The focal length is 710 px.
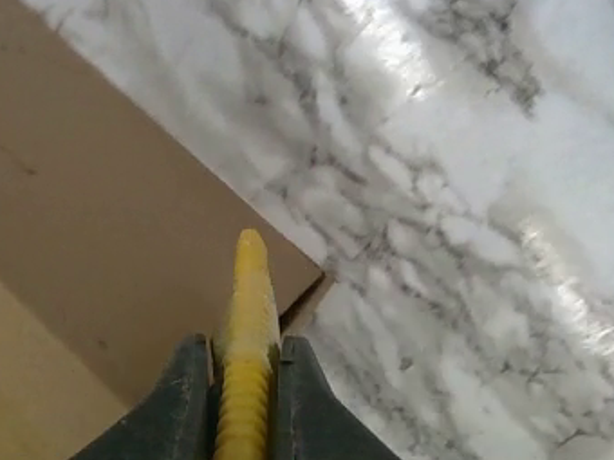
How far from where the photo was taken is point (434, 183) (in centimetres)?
30.6

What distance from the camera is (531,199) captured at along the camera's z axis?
0.299 meters

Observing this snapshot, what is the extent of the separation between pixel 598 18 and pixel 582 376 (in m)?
0.147

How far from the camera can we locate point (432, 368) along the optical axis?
12.35 inches

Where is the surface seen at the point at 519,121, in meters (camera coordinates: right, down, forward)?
(0.087, -0.045, 0.298)

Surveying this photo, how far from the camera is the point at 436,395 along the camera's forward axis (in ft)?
1.032

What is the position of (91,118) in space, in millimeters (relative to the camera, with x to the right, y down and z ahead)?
(-83, -43, 270)

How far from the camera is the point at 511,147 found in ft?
0.981

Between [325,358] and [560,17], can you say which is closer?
[560,17]

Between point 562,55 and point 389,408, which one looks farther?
point 389,408

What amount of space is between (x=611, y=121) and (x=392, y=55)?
9.3 cm

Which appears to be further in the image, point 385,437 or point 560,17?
point 385,437

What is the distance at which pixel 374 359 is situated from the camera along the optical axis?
1.043ft

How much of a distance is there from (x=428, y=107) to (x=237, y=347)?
198 millimetres

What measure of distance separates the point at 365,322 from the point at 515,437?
0.271ft

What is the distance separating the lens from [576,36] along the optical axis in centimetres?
29.1

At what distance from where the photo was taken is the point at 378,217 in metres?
0.311

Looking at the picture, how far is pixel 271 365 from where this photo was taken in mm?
130

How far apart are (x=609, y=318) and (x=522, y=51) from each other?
116 mm

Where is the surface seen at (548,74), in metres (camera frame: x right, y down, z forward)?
(0.098, -0.063, 0.294)

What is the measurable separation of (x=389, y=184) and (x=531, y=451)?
13.3cm
